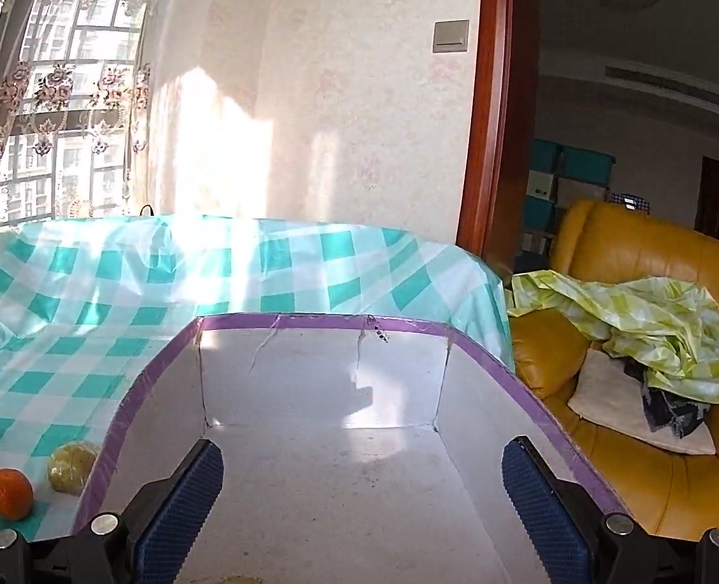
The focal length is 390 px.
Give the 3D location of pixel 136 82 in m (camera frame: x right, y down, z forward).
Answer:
(-0.821, -0.812, 1.145)

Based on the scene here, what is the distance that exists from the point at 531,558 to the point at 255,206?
1262mm

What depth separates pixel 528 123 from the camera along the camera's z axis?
854mm

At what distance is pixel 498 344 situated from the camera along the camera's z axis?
0.381m

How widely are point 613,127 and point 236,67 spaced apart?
4.118 metres

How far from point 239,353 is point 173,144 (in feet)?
3.575

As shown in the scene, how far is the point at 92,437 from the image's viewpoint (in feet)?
1.001

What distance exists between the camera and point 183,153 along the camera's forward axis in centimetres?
110.2

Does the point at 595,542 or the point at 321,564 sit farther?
the point at 321,564

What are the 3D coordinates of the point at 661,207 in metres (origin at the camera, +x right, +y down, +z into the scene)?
(3.264, -1.037, 3.285)

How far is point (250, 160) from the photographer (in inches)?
49.12

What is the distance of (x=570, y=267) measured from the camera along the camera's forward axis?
50.29 inches

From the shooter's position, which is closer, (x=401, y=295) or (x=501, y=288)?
(x=501, y=288)

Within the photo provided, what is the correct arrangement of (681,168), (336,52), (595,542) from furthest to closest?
(681,168)
(336,52)
(595,542)

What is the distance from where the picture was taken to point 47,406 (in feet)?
1.093

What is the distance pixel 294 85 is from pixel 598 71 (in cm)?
378.0

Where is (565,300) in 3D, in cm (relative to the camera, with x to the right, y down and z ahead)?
(61.3, 1.1, 106.2)

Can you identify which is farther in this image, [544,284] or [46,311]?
[544,284]

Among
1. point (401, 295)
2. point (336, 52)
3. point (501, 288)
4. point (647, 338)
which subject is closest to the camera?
point (501, 288)

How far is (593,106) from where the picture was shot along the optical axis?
350.5cm

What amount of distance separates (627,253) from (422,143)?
0.811 m

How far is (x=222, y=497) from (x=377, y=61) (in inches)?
39.38

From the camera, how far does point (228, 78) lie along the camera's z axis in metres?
1.091
